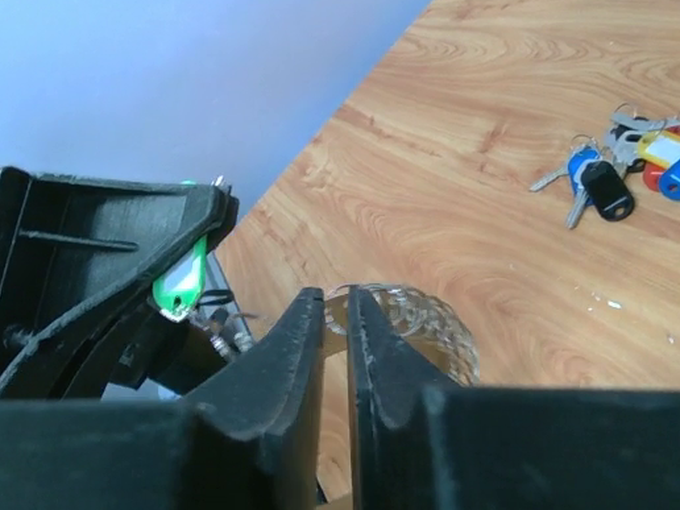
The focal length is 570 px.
**which is nearer, the surface at column 336, row 195 or the surface at column 670, row 319**
The surface at column 670, row 319

**How far apart are the surface at column 33, row 40 and the surface at column 107, row 430 in real space, point to point? A rough figure will do.**
750 mm

**I need to know which is nearer the camera, the surface at column 33, row 40 or the surface at column 17, row 239.**
The surface at column 17, row 239

**Checking: how far is the surface at column 107, row 430 from my camera right now? A rough figure will do.**
39 mm

**how far away is the surface at column 407, row 183 from the camera in this shot
A rough figure will do.**
533 mm

**Distance of the surface at column 564, row 497 from the lens? A rough figure will do.**
33 mm

